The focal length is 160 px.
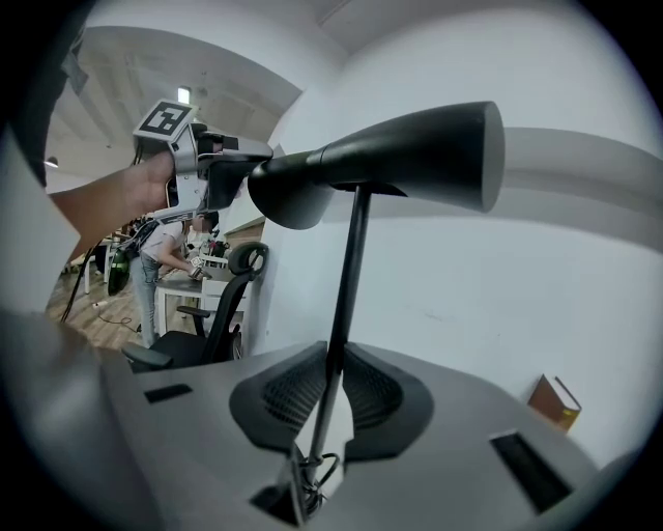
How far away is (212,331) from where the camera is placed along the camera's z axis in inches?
19.45

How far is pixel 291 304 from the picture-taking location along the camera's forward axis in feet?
2.378

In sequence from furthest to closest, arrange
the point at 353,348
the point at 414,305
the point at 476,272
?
the point at 414,305, the point at 476,272, the point at 353,348

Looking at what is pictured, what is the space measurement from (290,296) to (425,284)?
56.6cm

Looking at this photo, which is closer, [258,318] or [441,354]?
[441,354]

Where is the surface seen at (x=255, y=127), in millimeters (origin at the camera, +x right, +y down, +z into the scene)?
(-1263, -2220, 1898)

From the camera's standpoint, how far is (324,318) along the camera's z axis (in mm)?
649

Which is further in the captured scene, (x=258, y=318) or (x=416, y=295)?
(x=258, y=318)

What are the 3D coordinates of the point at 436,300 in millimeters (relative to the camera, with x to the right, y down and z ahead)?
(277, 97, 371)

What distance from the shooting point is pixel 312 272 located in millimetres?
767

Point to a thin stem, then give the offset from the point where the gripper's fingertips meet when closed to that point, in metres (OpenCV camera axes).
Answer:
[347, 280], offset (0.017, -0.042, 0.000)

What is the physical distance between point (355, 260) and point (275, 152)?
817 millimetres

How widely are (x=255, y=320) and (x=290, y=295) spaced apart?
27.8cm

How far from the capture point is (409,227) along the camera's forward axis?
1.505 ft

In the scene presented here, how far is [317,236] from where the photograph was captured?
779 millimetres

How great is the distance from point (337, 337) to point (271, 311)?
25.56 inches

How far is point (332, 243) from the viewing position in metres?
0.705

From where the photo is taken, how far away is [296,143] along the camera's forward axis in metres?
0.634
